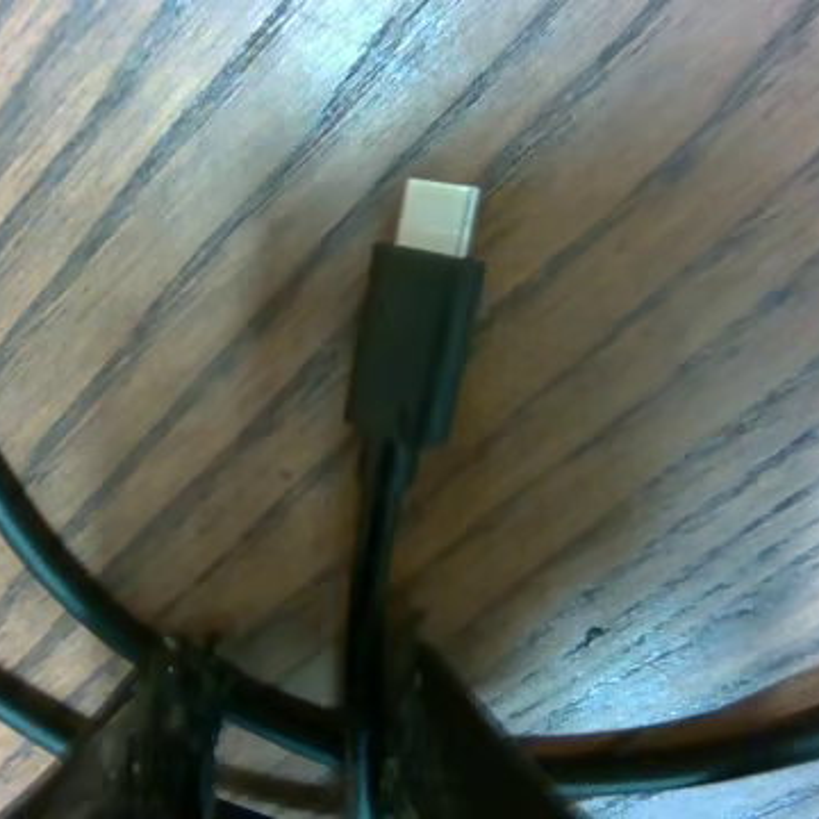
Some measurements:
> Need depth of the connector at 424,287 from the camera. (Unit: mm) No need to be exact. Use a full sentence.
The estimated depth of the connector at 424,287 from the camera is 79 mm.
> The connector at 424,287 — how long is it? (Unit: mm) No need to be exact. Use a full sentence.
Taking its longest dimension, the connector at 424,287 measures about 28 mm.
> Teleop here, how wide is the connector at 424,287 so I can set the jaws? (Unit: mm) No need to be exact. Use a full sentence.
The true width of the connector at 424,287 is 12 mm.
